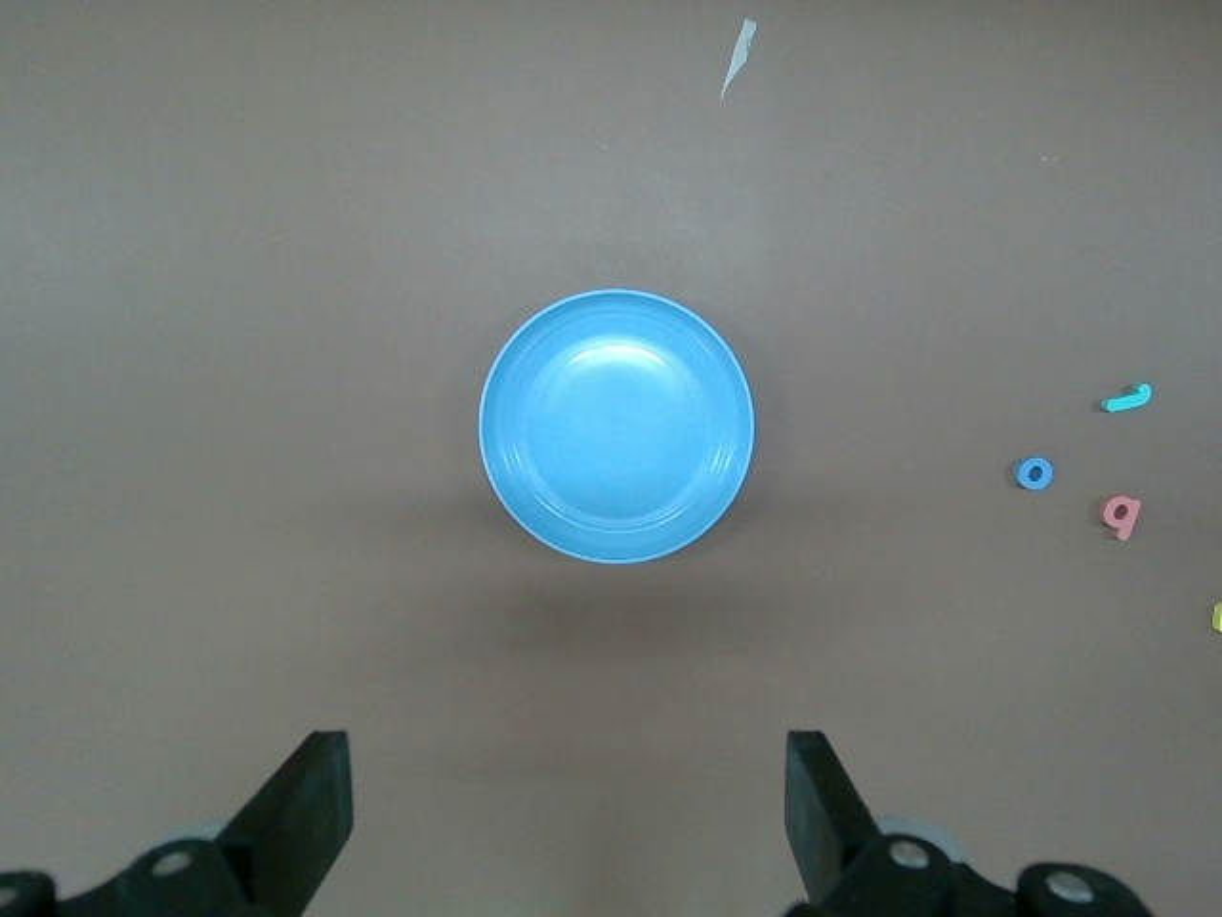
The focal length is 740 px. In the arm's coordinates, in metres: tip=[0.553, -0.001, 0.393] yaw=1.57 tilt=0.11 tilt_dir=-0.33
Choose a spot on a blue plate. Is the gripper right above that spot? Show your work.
Blue plate: pixel (617, 421)
Going straight down, the gripper lands at: (621, 449)
Gap right in the image ≈ -0.002 m
Gap up in the image ≈ 0.022 m
Image right, in the arm's axes = (cos(yaw), sin(yaw)) = (cos(1.57), sin(1.57)) = (0.001, 1.000)
Image up, in the arm's axes = (-sin(yaw), cos(yaw)) = (-1.000, 0.001)
Move = gap right × image right + gap up × image up = -0.002 × (0.001, 1.000) + 0.022 × (-1.000, 0.001) = (-0.022, -0.002) m
Target = tip + move = (0.553, -0.001) + (-0.022, -0.002) = (0.531, -0.003) m
Length of the move = √((-0.022)² + (-0.002)²) = 0.022 m
Lined up (within 0.02 m)? 0.022 ≥ 0.02, so no
